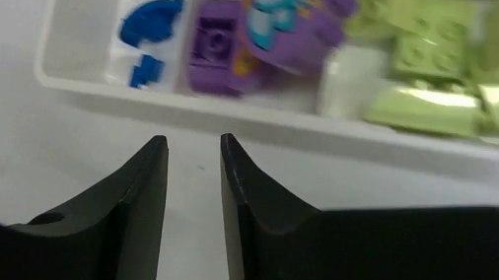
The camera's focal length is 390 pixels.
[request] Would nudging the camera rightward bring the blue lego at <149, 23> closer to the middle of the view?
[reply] no
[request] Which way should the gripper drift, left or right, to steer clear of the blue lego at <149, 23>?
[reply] right
